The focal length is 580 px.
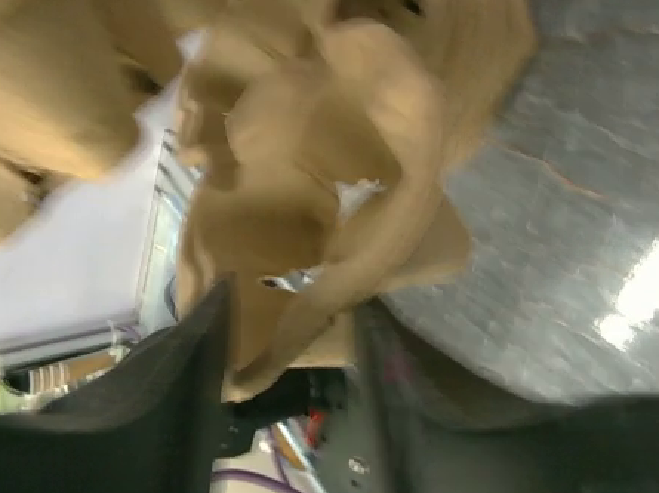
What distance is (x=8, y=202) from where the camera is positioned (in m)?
0.132

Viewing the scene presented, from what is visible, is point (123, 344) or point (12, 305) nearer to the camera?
point (12, 305)

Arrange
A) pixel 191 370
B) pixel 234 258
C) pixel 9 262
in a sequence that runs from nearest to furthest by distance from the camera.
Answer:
pixel 191 370
pixel 234 258
pixel 9 262

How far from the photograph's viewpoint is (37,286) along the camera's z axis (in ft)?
2.177

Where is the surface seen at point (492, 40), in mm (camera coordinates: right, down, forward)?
(58, -73, 204)

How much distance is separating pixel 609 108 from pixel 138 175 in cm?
52.0

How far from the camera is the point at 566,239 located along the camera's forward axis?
290mm

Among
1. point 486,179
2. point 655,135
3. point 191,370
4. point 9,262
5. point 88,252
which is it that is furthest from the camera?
point 88,252

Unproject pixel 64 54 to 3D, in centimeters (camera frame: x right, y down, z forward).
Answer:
(-5.4, -3.9, 11.2)

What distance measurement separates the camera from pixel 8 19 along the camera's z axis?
103mm

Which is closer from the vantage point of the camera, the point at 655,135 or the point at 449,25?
the point at 449,25

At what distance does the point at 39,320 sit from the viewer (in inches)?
27.33

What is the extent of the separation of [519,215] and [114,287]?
1.883ft

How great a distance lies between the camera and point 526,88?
11.51 inches

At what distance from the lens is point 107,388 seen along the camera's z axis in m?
0.079

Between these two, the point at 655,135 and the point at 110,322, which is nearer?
the point at 655,135

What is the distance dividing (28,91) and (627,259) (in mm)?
253

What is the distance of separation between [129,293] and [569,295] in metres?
0.602

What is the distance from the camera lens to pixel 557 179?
0.945ft

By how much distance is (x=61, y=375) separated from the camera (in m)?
0.766

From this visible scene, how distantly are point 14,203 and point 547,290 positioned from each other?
0.831 feet

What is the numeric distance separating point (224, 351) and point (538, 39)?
0.822ft

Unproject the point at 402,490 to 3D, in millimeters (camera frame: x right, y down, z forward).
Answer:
(7, 25, 62)
